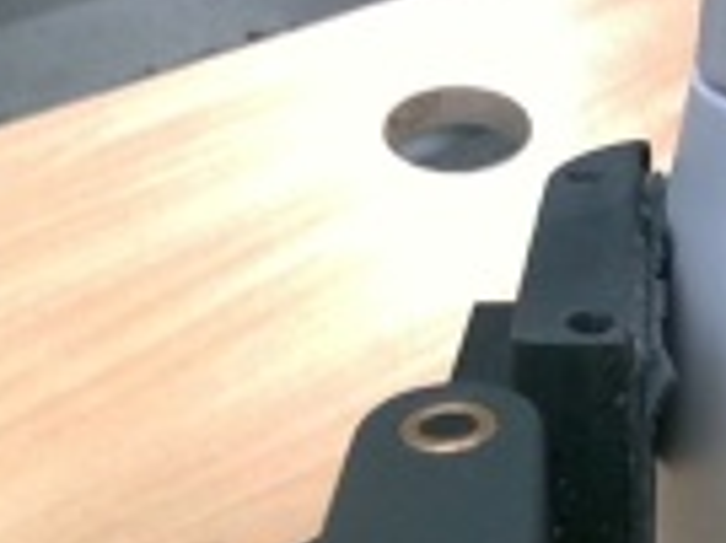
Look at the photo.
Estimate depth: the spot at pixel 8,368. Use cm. Approximately 33.7cm.
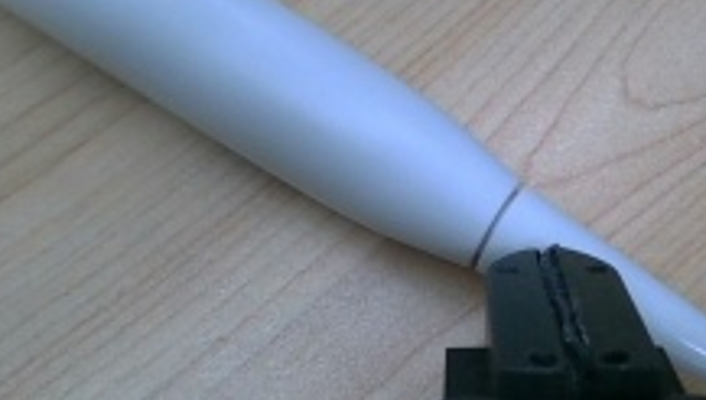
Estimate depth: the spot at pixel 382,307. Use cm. Approximately 12.1cm.
